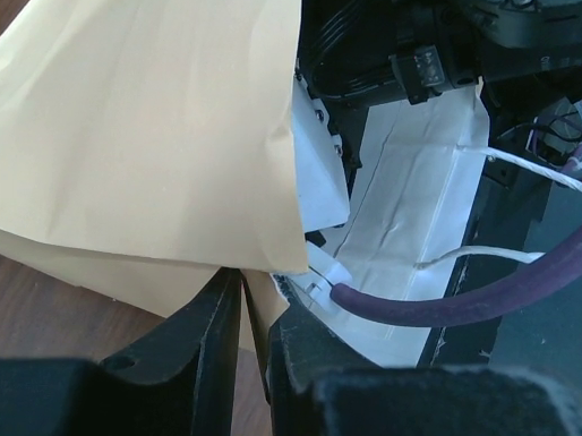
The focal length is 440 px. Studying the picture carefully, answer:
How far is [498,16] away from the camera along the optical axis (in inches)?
3.72

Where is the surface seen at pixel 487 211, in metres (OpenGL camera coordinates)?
(0.189, 0.007, -0.429)

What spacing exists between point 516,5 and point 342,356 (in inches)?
3.05

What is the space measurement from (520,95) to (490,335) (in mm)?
226

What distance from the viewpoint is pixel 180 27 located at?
0.13 m

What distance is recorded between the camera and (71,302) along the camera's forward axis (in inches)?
12.60

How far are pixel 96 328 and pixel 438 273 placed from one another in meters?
0.24

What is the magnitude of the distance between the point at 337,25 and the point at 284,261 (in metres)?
0.10

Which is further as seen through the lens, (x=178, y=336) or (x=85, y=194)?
(x=85, y=194)

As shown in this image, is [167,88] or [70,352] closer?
[167,88]

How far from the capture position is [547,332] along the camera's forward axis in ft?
1.36

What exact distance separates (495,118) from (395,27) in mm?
330

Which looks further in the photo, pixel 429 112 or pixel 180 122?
pixel 429 112

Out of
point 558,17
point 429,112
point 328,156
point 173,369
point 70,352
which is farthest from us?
point 70,352

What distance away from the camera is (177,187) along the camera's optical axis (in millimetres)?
121

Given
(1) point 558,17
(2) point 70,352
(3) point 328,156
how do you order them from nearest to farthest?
(1) point 558,17 < (3) point 328,156 < (2) point 70,352

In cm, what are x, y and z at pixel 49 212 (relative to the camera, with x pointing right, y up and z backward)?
(-7.8, 0.2, -13.9)

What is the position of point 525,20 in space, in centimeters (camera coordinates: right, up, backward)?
(5.0, 4.2, -9.3)

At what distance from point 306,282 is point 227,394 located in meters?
0.04

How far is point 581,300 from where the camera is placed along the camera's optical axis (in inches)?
16.95

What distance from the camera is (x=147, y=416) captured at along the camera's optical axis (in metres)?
0.05

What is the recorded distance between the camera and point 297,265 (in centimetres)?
11.6

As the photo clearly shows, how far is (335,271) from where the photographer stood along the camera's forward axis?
0.470ft
